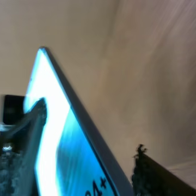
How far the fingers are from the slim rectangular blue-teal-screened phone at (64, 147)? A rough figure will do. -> About 0.02 m.
